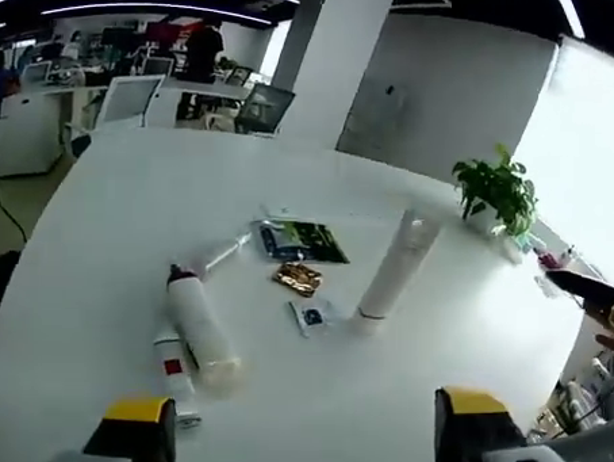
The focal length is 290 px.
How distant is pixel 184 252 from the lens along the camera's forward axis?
0.392m

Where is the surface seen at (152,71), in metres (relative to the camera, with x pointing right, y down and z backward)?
(-2.093, -2.271, -3.065)

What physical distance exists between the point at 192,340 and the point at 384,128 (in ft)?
11.732

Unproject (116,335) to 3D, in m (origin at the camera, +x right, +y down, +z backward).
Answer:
(-0.206, 0.106, -0.242)

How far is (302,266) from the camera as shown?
0.446 meters

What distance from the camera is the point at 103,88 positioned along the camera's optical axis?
1564 millimetres

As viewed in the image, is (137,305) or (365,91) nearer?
(137,305)

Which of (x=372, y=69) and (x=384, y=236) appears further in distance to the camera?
(x=372, y=69)

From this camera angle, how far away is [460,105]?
2.444 m

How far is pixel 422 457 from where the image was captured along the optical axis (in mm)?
219

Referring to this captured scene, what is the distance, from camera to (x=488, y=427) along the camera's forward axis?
5.6 centimetres

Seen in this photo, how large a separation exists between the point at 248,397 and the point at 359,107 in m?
4.040

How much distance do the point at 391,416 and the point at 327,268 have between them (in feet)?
0.848

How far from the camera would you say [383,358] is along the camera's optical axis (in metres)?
0.335

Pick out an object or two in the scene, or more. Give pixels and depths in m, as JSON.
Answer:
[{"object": "tall tube", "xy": [398, 266], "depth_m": 0.309}, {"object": "bottle", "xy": [199, 328], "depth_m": 0.252}, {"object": "small tube", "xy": [173, 362], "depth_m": 0.218}]

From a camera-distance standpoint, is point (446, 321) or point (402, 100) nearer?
point (446, 321)

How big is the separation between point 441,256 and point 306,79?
253.8 centimetres

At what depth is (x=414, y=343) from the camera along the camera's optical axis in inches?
14.75
